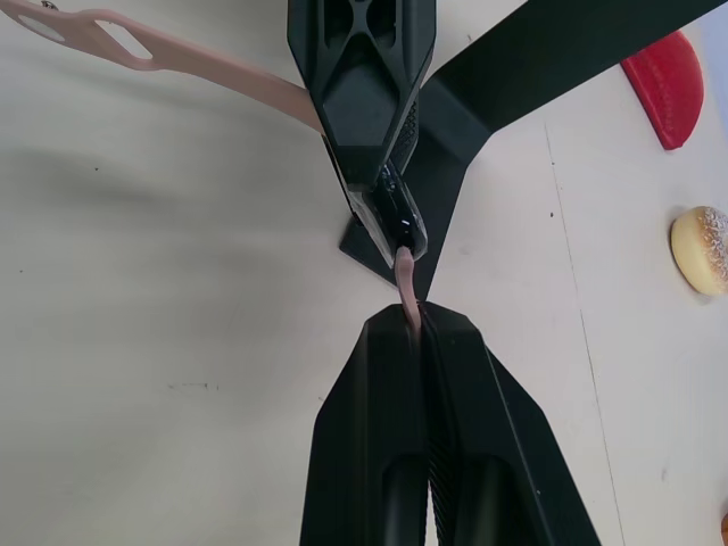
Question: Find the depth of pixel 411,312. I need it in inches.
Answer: 3.3

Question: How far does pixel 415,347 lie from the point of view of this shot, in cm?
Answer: 7.8

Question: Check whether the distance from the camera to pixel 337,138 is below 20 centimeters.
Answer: yes

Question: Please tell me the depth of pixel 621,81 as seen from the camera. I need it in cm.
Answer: 43.3

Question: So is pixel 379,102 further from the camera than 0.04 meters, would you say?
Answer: yes

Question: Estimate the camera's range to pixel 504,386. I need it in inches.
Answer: 2.7

